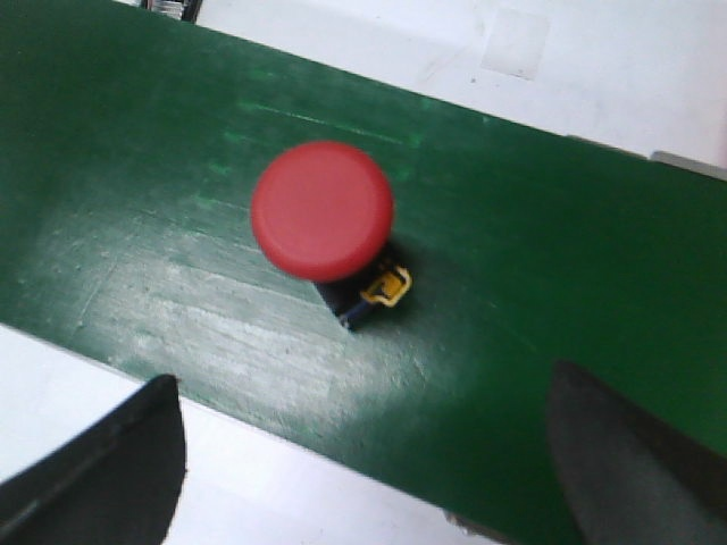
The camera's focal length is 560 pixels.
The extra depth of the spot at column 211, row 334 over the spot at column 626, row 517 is 12.7 cm.
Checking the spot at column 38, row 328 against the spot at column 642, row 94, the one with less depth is the spot at column 38, row 328.
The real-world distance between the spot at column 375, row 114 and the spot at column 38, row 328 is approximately 15.8 cm.
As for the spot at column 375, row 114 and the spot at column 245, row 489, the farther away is the spot at column 245, row 489.
